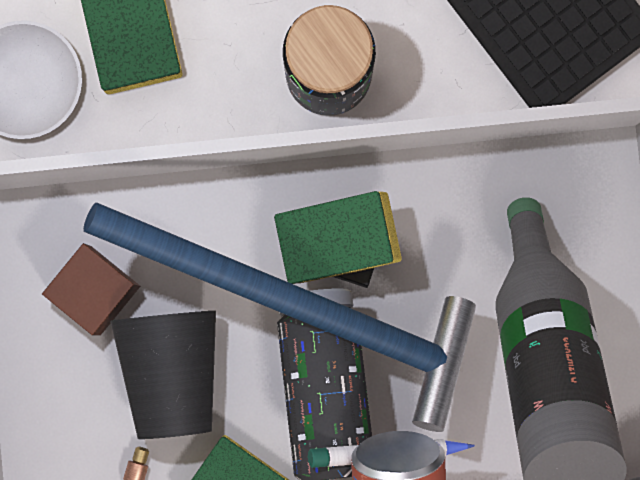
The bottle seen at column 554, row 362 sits 1.31m from the camera.
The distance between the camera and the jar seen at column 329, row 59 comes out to 1.38m.
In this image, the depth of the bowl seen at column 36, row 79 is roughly 1.52m.
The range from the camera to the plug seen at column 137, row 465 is 1.48m.
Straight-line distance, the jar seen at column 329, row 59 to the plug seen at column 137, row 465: 0.39m.
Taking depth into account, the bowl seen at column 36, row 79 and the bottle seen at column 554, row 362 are 0.53m apart.
